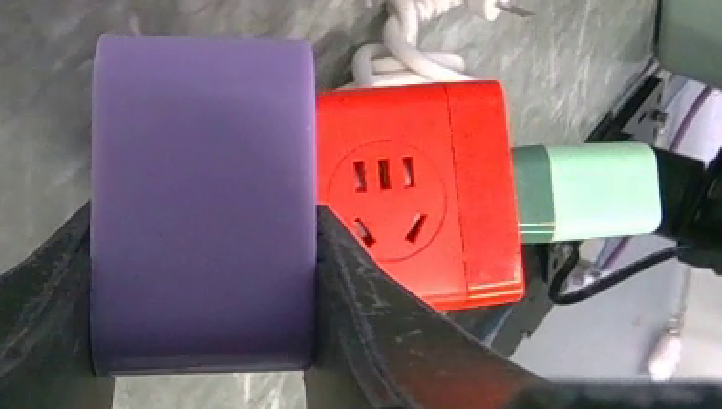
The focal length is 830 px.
Distance between the surface at (627,18) and the surface at (123,344) please
A rough figure will do.

As the crow flies, the surface at (627,18) to the surface at (123,344) is 22 inches.

If I'm looking through this camera, how far away is the surface at (688,329)? A rough figure will do.

The estimated depth of the surface at (688,329) from the camera is 47 inches.

Kindly provide the distance between the surface at (109,322) and the surface at (688,329). A rough figure will do.

Between the surface at (109,322) and the surface at (688,329), the distance is 46 inches.

